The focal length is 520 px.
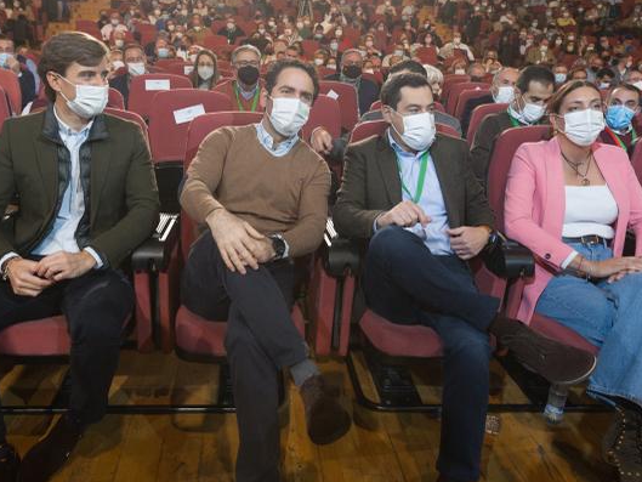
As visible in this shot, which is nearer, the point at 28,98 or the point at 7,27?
the point at 28,98

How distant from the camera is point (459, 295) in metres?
1.61

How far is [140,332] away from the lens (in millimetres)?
1674

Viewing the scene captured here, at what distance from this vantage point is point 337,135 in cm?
337

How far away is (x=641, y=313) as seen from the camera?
5.41 ft

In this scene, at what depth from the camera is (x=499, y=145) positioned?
7.39 ft

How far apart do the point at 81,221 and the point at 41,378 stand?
0.74 metres

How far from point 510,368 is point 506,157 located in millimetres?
915

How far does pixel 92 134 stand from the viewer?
178 centimetres

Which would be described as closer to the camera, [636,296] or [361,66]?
[636,296]

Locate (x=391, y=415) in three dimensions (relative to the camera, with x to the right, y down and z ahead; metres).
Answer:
(0.26, 0.67, 2.07)

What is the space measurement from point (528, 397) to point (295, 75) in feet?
5.20

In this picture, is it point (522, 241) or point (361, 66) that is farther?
point (361, 66)

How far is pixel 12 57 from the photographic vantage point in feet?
15.9

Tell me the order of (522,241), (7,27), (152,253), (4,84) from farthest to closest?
(7,27) → (4,84) → (522,241) → (152,253)

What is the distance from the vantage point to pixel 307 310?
2.58 metres

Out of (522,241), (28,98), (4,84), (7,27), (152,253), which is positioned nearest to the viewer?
(152,253)

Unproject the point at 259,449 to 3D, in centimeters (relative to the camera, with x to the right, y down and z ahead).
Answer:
(-17, 56, 144)

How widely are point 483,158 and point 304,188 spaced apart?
1.32m

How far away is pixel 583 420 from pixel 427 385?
0.59 metres

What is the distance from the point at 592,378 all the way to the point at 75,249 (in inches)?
69.1

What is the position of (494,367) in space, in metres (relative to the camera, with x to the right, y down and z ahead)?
(0.76, 0.55, 2.39)

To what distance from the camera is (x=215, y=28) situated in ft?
35.1
